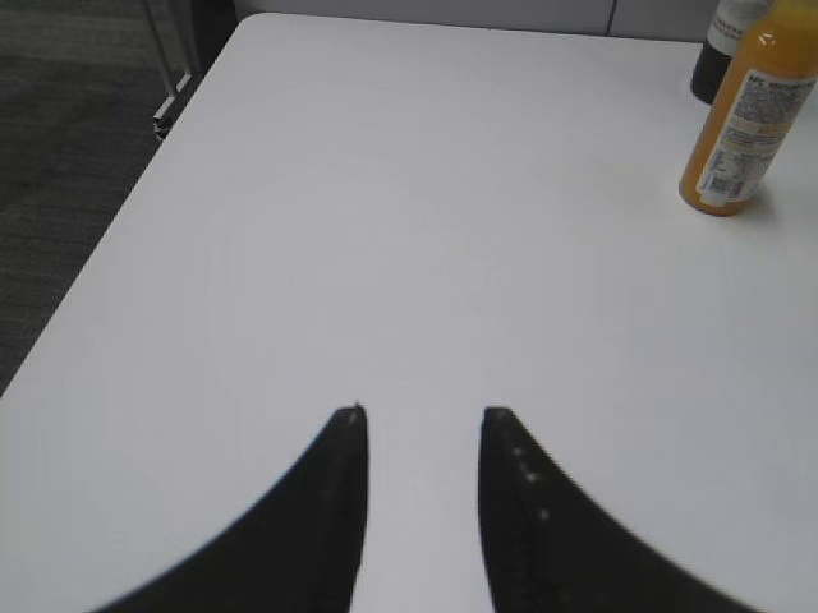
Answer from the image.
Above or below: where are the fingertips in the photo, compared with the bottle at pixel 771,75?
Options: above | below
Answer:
below
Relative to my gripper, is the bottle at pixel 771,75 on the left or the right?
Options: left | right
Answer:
right
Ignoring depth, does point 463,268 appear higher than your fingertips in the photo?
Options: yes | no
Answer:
yes
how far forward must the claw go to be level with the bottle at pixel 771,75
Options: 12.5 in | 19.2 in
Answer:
12.5 in
